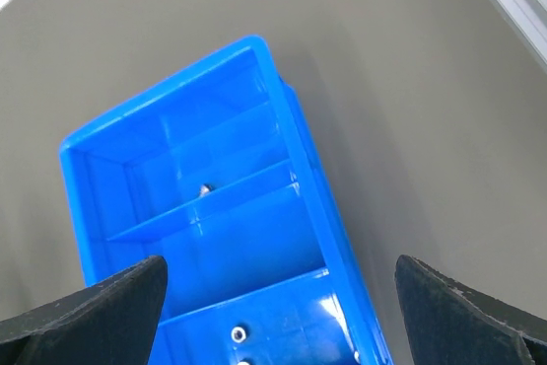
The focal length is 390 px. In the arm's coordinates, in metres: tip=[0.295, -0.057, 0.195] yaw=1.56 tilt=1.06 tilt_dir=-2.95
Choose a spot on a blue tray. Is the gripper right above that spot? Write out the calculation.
Blue tray: at (255, 250)
Where the gripper would land: (333, 266)
Offset right in the picture ≈ -0.087 m
Offset up in the picture ≈ 0.016 m
Picture right, in the arm's axes = (cos(yaw), sin(yaw)) = (cos(1.56), sin(1.56)) = (0.011, 1.000)
Picture up, in the arm's axes = (-sin(yaw), cos(yaw)) = (-1.000, 0.011)
Move = offset right × picture right + offset up × picture up = -0.087 × (0.011, 1.000) + 0.016 × (-1.000, 0.011) = (-0.017, -0.087) m
Goal = tip + move = (0.295, -0.057) + (-0.017, -0.087) = (0.278, -0.144) m
Distance to move = √((-0.017)² + (-0.087)²) = 0.089 m
Lined up (within 0.02 m)? 0.089 ≥ 0.02, so no
